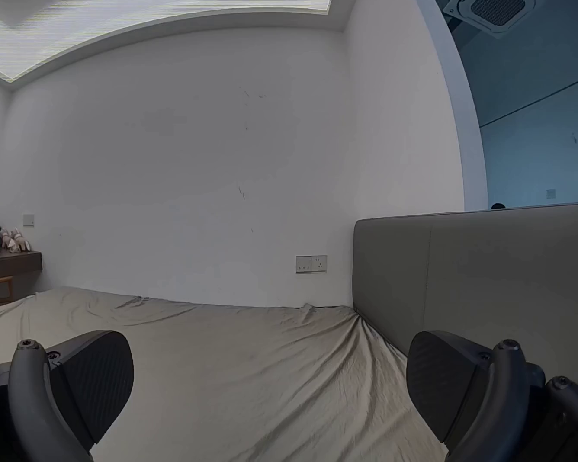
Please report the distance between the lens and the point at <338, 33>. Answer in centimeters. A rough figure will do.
139 cm
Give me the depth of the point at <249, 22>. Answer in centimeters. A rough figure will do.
128 cm
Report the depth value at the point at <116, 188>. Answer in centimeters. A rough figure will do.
129 cm
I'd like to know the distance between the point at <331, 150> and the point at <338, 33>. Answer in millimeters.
956 mm
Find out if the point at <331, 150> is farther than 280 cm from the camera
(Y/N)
N
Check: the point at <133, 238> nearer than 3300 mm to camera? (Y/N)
Y
